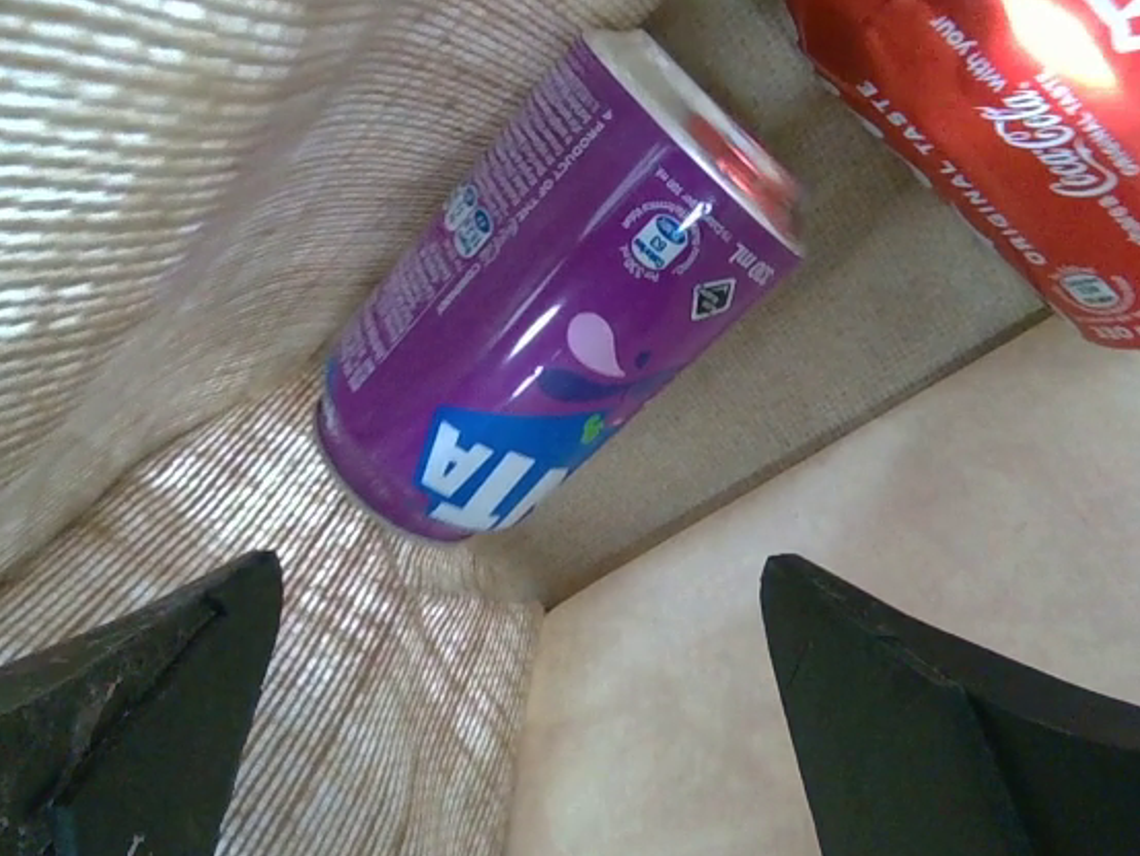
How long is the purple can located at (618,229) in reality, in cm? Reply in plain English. The overall length of the purple can located at (618,229) works out to 11.1 cm.
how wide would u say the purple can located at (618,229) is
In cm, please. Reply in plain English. From the image, the width of the purple can located at (618,229) is estimated at 5.7 cm.
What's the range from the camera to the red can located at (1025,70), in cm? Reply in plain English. Measured from the camera, the red can located at (1025,70) is 12.8 cm away.
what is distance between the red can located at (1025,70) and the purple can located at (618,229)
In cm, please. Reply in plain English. In the real scene, the red can located at (1025,70) and the purple can located at (618,229) are separated by 7.0 cm, point to point.
